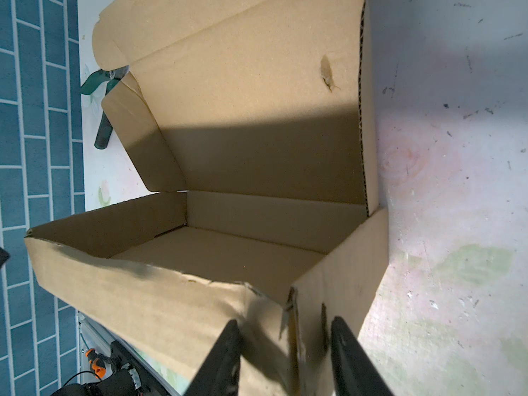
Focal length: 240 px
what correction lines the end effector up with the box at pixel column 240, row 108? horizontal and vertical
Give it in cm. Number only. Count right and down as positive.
-3.7, -5.5

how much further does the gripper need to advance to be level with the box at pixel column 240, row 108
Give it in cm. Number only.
15.8

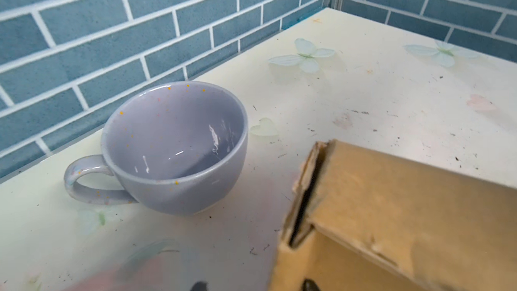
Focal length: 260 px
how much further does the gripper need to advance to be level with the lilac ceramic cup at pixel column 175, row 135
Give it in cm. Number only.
18.7

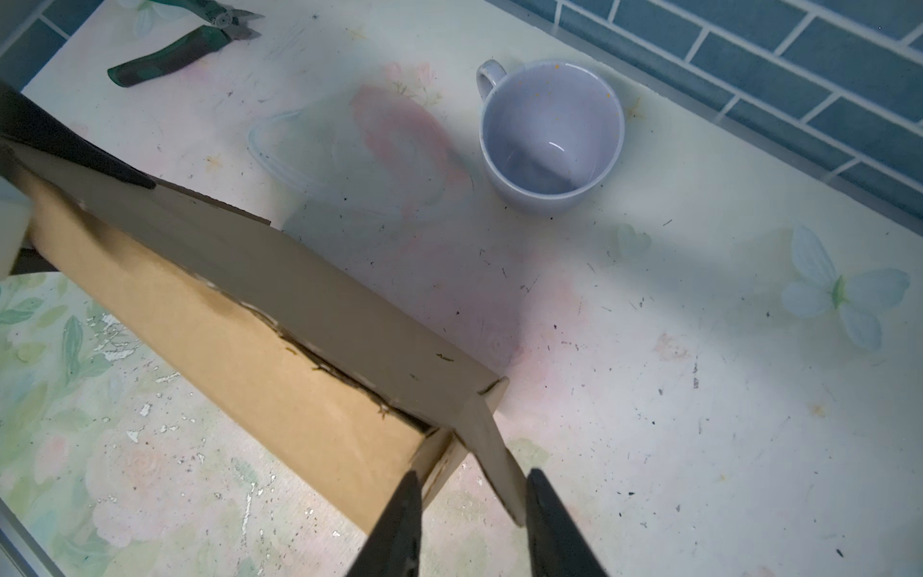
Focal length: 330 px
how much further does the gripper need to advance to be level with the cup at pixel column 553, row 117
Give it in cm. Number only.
29.7

